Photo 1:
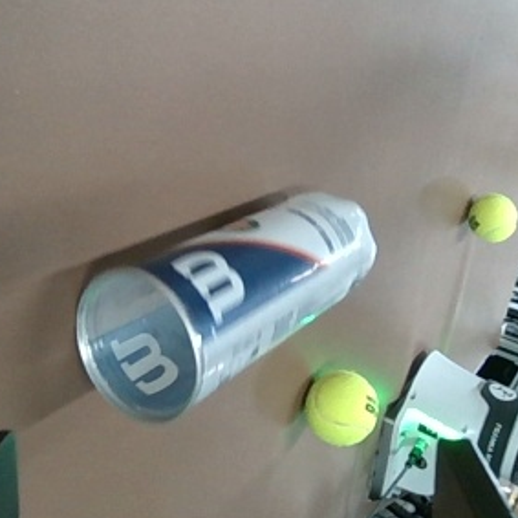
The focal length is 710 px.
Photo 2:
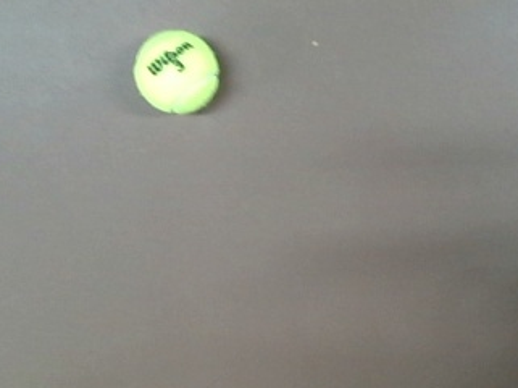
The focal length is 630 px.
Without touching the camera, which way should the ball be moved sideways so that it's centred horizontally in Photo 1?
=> left
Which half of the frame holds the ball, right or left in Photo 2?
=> left
